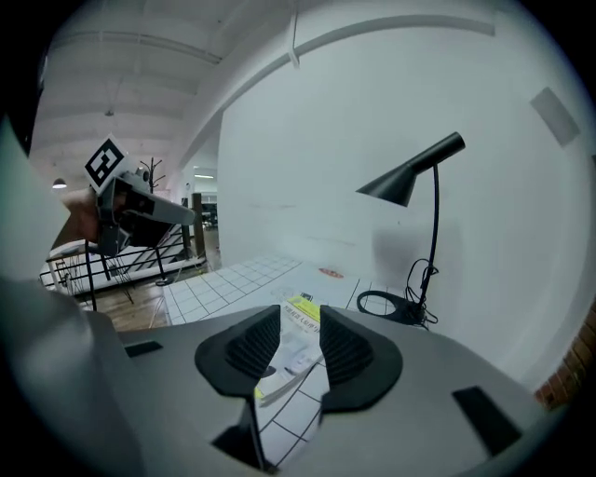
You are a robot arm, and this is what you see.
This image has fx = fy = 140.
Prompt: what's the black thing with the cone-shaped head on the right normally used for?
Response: it's a lamp, used to light up the area below it.

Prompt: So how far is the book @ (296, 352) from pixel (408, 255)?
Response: 0.506 m.

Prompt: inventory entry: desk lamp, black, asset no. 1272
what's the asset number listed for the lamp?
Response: asset no. 1272

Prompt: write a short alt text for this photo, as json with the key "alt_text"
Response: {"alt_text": "fisheye view from a gripper over a white table with a grid pattern, with a black lamp by a white wall"}

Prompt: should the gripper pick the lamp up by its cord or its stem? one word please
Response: stem

